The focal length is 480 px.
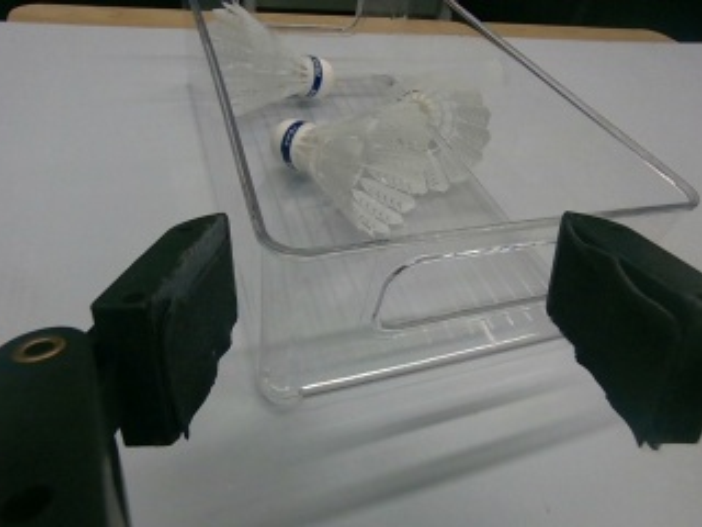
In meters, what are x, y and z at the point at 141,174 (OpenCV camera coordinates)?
(-0.109, -0.046, 0.250)

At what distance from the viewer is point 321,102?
0.34 metres

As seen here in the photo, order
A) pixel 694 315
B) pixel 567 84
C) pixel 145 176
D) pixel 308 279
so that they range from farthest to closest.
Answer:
pixel 567 84
pixel 145 176
pixel 308 279
pixel 694 315

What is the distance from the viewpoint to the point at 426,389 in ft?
0.61

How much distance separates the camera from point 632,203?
194mm

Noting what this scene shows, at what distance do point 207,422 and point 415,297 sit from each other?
103 millimetres

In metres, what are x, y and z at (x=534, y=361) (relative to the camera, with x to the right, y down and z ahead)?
(0.079, 0.042, 0.203)

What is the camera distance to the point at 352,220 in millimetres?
227

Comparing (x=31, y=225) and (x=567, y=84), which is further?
(x=567, y=84)

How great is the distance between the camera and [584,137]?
0.21m

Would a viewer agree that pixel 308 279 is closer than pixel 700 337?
No

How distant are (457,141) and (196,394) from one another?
0.22m

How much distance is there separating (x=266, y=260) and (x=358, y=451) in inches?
3.22

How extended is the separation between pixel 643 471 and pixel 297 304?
14.5 centimetres

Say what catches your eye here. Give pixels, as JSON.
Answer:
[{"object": "clear tray", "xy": [466, 236]}]

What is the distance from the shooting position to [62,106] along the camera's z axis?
0.28m

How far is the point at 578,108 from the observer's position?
0.21 m

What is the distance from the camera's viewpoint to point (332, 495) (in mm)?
153
